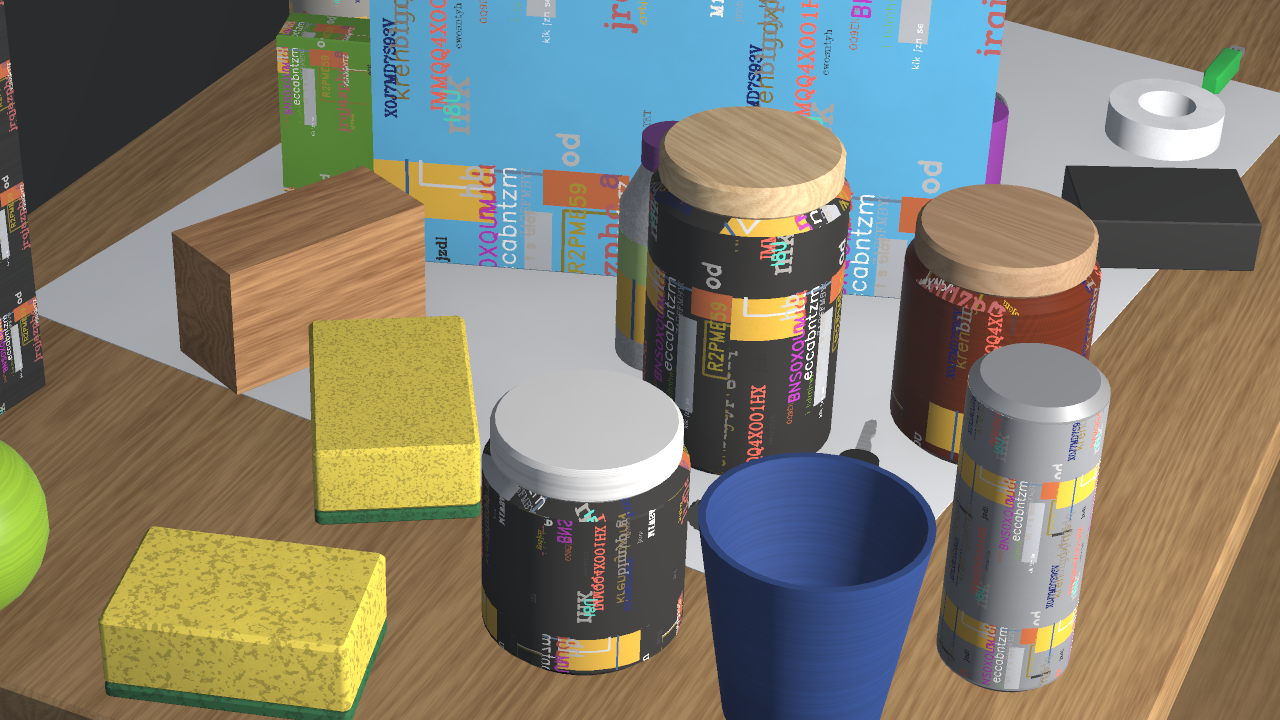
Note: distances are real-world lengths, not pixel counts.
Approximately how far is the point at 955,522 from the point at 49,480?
397 mm

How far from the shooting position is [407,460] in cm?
106.2

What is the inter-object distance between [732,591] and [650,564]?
60mm

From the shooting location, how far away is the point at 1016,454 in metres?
0.93

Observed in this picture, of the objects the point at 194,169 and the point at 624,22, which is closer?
the point at 624,22

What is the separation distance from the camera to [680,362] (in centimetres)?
108.8

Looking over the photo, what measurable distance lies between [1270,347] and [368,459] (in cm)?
45.2

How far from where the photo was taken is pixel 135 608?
3.158ft

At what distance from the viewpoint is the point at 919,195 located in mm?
1219

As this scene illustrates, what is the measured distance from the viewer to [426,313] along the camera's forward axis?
122.4 centimetres

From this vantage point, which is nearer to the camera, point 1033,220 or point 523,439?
point 523,439

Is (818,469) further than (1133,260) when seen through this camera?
No

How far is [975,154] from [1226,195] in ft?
0.55

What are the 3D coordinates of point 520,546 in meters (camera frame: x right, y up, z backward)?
(-0.046, -0.071, -0.966)

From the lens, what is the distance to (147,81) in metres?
1.71

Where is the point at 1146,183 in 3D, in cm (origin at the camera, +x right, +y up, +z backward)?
(26.1, 9.1, -130.3)

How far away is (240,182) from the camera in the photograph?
1330 mm

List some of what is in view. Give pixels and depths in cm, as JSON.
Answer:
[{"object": "jar", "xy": [746, 281], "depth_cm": 105.6}, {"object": "plug", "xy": [1222, 69], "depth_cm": 145.6}]
